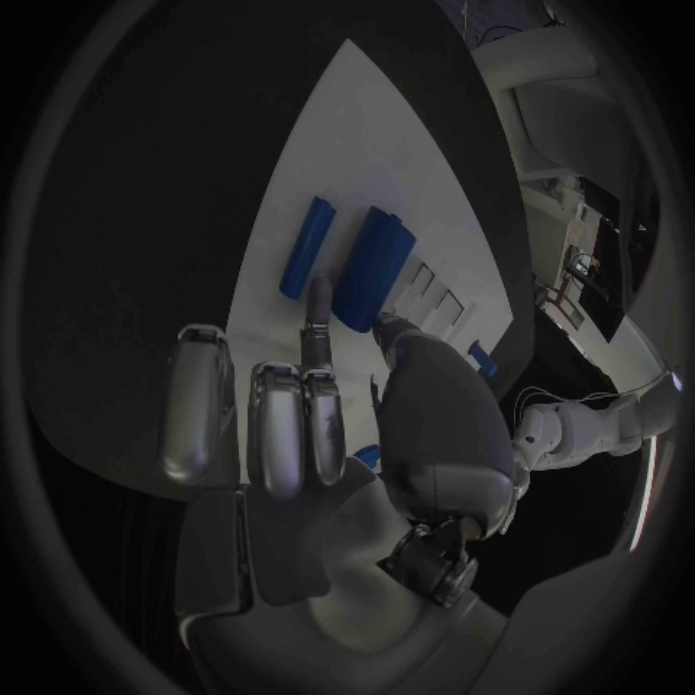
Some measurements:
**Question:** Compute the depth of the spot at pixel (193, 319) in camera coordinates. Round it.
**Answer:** ~12cm.

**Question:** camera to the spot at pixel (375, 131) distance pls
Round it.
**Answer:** ~9cm.

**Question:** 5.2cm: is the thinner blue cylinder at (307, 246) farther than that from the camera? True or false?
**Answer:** True.

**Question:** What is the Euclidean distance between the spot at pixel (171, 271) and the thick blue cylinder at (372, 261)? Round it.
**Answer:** ~13cm.

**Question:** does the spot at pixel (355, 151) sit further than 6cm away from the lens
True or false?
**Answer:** True.

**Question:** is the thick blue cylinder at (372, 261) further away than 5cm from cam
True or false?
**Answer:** True.

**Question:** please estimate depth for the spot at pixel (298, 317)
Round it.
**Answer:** ~14cm.

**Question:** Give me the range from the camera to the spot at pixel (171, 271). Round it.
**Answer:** ~10cm.

